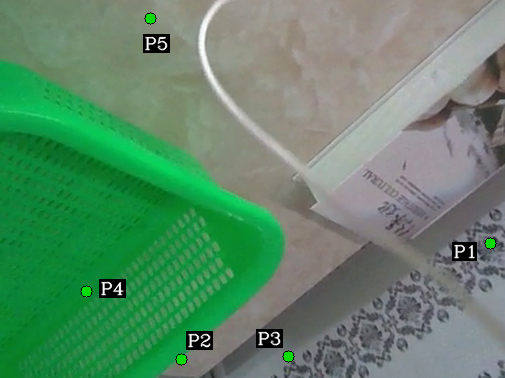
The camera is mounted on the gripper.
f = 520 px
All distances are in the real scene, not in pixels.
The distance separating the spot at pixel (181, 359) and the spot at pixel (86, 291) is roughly 0.24 m.
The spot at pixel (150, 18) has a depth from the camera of 0.31 m.
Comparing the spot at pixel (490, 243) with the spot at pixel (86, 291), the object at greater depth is the spot at pixel (490, 243).
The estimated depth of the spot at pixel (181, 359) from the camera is 0.65 m.
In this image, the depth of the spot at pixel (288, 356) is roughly 0.71 m.
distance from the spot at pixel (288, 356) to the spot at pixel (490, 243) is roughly 0.30 m
